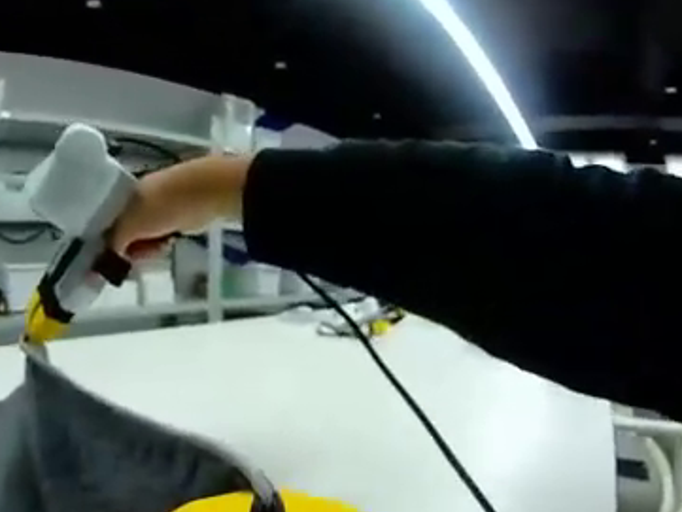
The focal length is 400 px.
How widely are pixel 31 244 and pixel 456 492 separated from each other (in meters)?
2.762

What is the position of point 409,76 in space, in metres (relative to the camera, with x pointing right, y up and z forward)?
(0.718, 1.733, 3.587)

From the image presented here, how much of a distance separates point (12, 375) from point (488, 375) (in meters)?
0.901

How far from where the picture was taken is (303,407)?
520 millimetres

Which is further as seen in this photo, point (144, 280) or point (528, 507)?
point (144, 280)

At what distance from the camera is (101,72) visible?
250.6 cm

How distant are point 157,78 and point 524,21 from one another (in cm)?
314.4

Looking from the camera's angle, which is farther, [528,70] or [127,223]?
[528,70]

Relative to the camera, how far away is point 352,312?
3.824ft

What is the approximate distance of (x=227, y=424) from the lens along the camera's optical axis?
43.6 cm

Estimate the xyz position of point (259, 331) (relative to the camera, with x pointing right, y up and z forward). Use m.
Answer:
(-0.239, -0.223, 1.154)

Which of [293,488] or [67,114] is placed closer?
[293,488]

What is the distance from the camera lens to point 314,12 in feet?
8.228

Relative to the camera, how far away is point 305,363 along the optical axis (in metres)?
0.773

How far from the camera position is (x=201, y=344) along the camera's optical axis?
36.06 inches

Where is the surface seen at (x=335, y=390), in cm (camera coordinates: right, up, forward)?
(-0.5, -20.9, 60.6)

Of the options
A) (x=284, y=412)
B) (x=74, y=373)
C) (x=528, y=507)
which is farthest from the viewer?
(x=74, y=373)

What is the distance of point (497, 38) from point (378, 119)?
186.0 cm

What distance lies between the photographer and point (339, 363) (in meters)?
0.788

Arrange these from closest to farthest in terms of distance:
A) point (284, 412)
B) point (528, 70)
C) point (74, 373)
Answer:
point (284, 412)
point (74, 373)
point (528, 70)

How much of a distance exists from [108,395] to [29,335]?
0.262m

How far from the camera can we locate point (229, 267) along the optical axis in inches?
129.81

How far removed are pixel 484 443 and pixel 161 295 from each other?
254.0 centimetres
